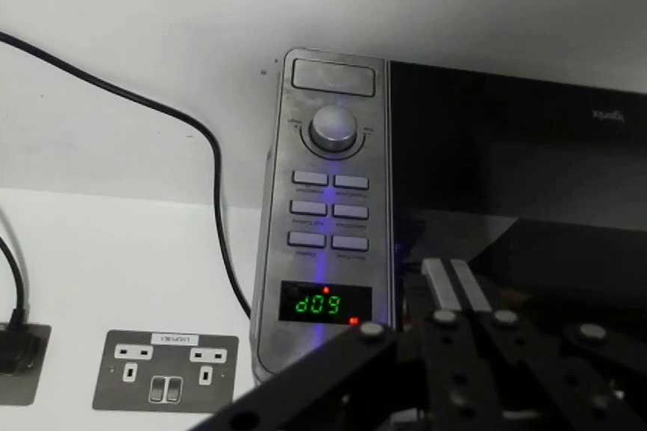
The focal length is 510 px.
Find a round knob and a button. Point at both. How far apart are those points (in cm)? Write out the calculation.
Round knob: at (334, 121), depth ~ 33.9 cm
Button: at (298, 238), depth ~ 31.2 cm
Difference in the image plane ~ 8.0 cm
Depth difference = 33.9 - 31.2 = 2.7 cm
Straight-line distance = sqrt(difference in the image plane**2 + depth difference**2) = sqrt(8.0**2 + 2.7**2) = 8.4 cm
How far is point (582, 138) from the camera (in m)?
0.385
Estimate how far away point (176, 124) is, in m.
0.488
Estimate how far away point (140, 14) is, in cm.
37.1
